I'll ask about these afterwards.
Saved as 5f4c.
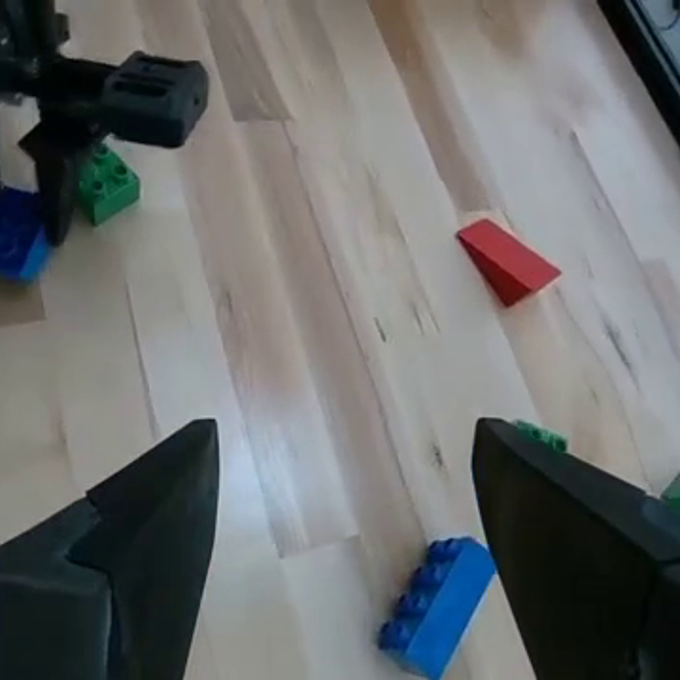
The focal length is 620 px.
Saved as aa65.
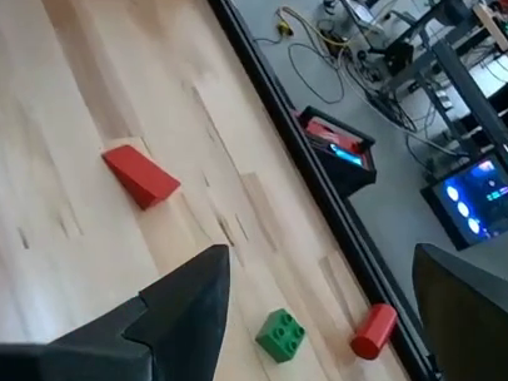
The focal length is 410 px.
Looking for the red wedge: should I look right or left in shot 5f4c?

right

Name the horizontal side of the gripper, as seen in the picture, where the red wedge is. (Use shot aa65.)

left

